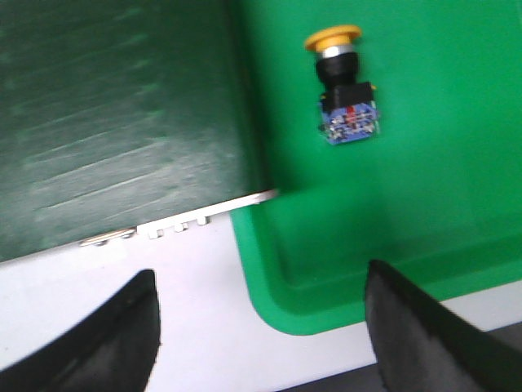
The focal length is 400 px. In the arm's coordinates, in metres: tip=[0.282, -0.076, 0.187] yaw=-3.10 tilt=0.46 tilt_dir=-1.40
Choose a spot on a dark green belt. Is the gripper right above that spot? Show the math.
Dark green belt: pixel (115, 114)
Going straight down, the gripper lands at: (280, 252)
Gap right in the picture ≈ -0.087 m
Gap up in the picture ≈ 0.085 m
Picture right, in the arm's axes = (cos(yaw), sin(yaw)) = (cos(-3.10), sin(-3.10)) = (-0.999, -0.042)
Picture up, in the arm's axes = (-sin(yaw), cos(yaw)) = (0.042, -0.999)
Move = gap right * picture right + gap up * picture up = -0.087 * (-0.999, -0.042) + 0.085 * (0.042, -0.999) = (0.090, -0.081) m
New position = tip + move = (0.282, -0.076) + (0.090, -0.081) = (0.372, -0.157) m
Length of the move = sqrt(0.090^2 + (-0.081)^2) = 0.121 m
Lined up (within 0.02 m)? 0.121 >= 0.02, so no
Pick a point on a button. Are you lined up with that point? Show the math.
Button: pixel (342, 86)
Going straight down, the gripper lands at: (280, 252)
Gap right in the picture ≈ 0.049 m
Gap up in the picture ≈ 0.114 m
Picture right, in the arm's axes = (cos(yaw), sin(yaw)) = (cos(-3.10), sin(-3.10)) = (-0.999, -0.042)
Picture up, in the arm's axes = (-sin(yaw), cos(yaw)) = (0.042, -0.999)
Move = gap right * picture right + gap up * picture up = 0.049 * (-0.999, -0.042) + 0.114 * (0.042, -0.999) = (-0.044, -0.116) m
New position = tip + move = (0.282, -0.076) + (-0.044, -0.116) = (0.238, -0.192) m
Length of the move = sqrt((-0.044)^2 + (-0.116)^2) = 0.124 m
Lined up (within 0.02 m)? 0.124 >= 0.02, so no
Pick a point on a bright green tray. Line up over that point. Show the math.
Bright green tray: pixel (424, 205)
Going straight down, the gripper lands at: (280, 252)
Gap right in the picture ≈ 0.107 m
Gap up in the picture ≈ 0.032 m
Picture right, in the arm's axes = (cos(yaw), sin(yaw)) = (cos(-3.10), sin(-3.10)) = (-0.999, -0.042)
Picture up, in the arm's axes = (-sin(yaw), cos(yaw)) = (0.042, -0.999)
Move = gap right * picture right + gap up * picture up = 0.107 * (-0.999, -0.042) + 0.032 * (0.042, -0.999) = (-0.106, -0.036) m
New position = tip + move = (0.282, -0.076) + (-0.106, -0.036) = (0.176, -0.112) m
Length of the move = sqrt((-0.106)^2 + (-0.036)^2) = 0.112 m
Lined up to begin with (within 0.02 m)? 0.112 >= 0.02, so no
